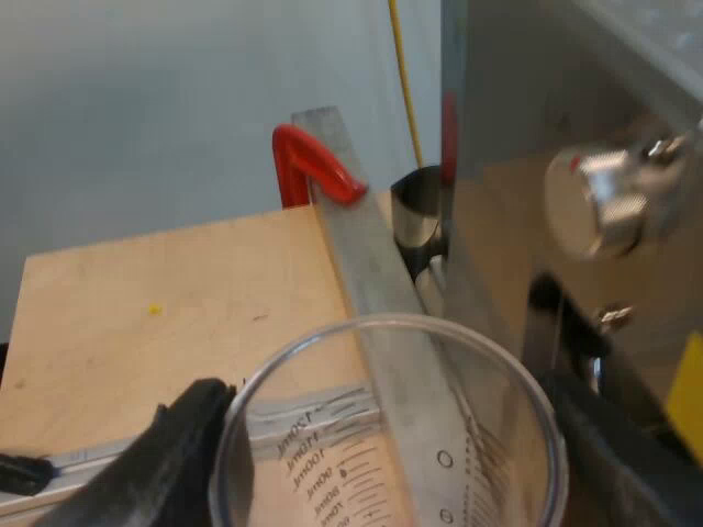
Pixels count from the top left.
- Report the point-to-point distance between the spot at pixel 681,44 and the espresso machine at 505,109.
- 11.0 cm
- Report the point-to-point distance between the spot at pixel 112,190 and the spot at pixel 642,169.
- 104.0 cm
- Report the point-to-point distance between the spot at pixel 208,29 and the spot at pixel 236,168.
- 23.8 cm
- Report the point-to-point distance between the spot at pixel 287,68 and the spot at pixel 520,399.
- 100.7 cm
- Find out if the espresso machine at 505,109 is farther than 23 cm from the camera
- yes
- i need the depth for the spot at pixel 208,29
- 98.1 cm
